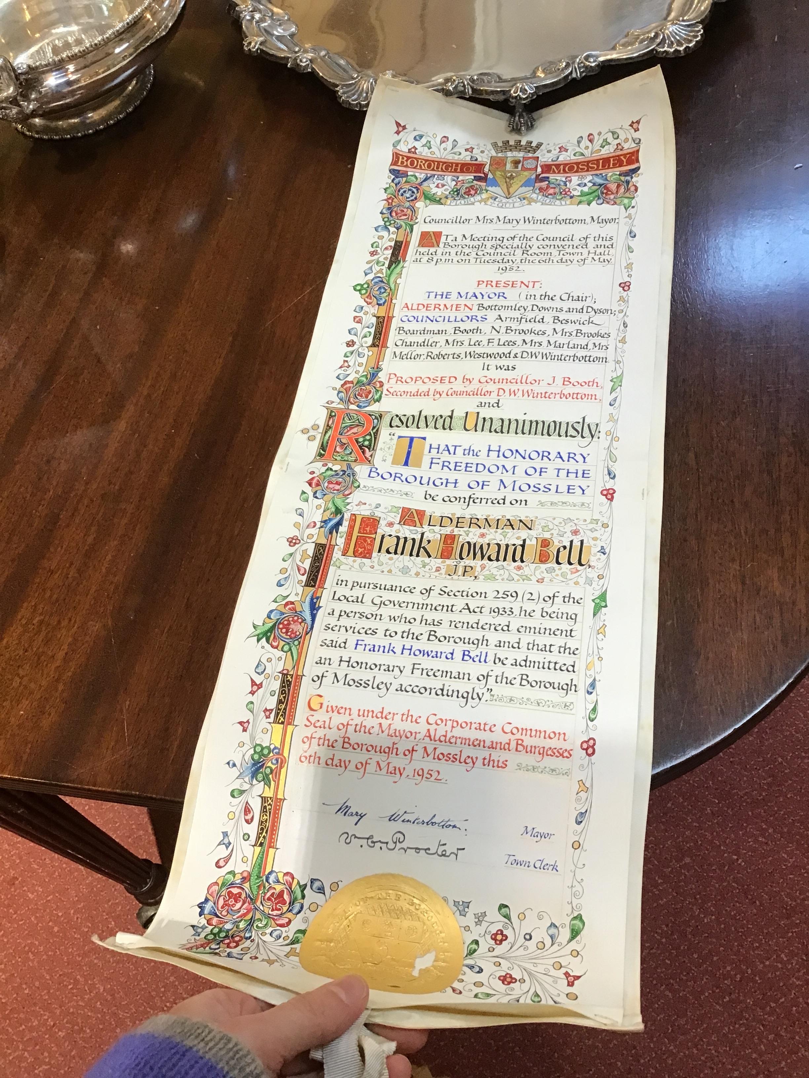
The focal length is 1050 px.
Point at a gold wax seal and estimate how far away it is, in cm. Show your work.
Position in the image: (386, 937)
Edges: (309, 928), (462, 943)
Apparent span = √((462 - 309)² + (943 - 928)²) = 154 px
Physical span ≈ 7.2 cm
Distance = focal length · physical span / apparent span = 1050 · 7.2 / 154 = 49.1 cm
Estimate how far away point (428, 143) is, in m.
0.693
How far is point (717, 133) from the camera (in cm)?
67.3
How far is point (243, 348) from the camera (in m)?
0.627
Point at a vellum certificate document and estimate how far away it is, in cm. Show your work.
Position in the image: (452, 588)
Edges: (387, 1021), (549, 109)
Apparent span = √((549 - 387)² + (1021 - 109)²) = 926 px
Physical span ≈ 47.3 cm
Distance = focal length · physical span / apparent span = 1050 · 47.3 / 926 = 53.6 cm
